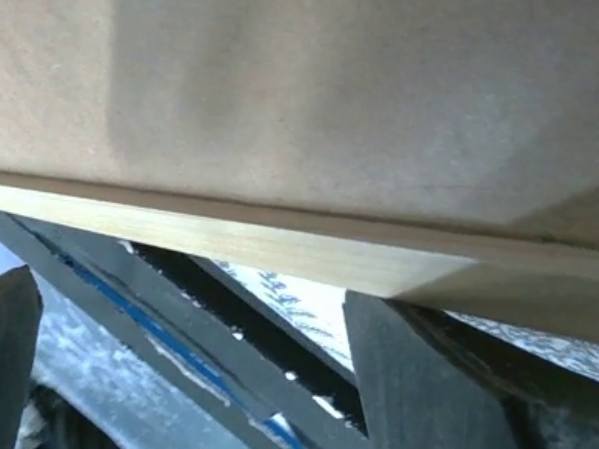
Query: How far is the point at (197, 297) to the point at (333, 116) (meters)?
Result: 0.14 meters.
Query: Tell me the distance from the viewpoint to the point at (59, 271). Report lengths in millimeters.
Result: 301 millimeters.
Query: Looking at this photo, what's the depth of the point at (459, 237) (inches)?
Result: 4 inches.
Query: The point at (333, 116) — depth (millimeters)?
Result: 103 millimeters.
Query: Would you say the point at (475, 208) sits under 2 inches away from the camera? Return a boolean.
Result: False
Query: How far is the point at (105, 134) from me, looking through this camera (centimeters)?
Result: 16 centimeters.
